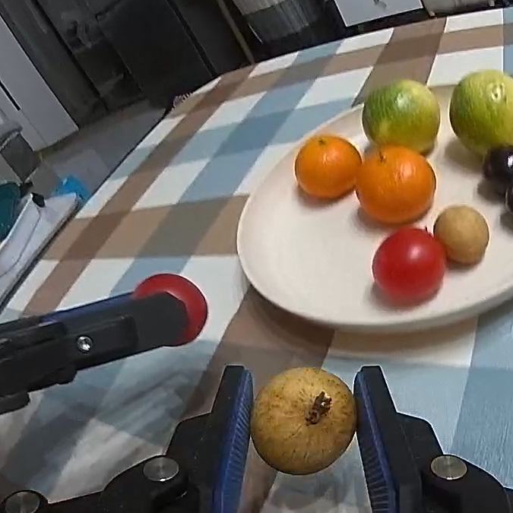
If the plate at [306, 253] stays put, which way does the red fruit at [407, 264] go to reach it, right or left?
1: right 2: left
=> 2: left
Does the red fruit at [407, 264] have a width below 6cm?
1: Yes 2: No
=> 1: Yes
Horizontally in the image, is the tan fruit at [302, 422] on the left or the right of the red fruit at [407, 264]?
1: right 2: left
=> 2: left
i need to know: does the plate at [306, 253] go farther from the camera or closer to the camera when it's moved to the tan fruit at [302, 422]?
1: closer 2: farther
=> 1: closer
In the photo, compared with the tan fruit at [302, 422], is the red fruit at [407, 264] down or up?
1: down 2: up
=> 2: up
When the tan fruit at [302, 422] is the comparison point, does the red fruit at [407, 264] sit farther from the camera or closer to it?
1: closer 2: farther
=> 2: farther
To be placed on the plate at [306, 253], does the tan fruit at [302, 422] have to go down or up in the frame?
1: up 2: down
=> 1: up
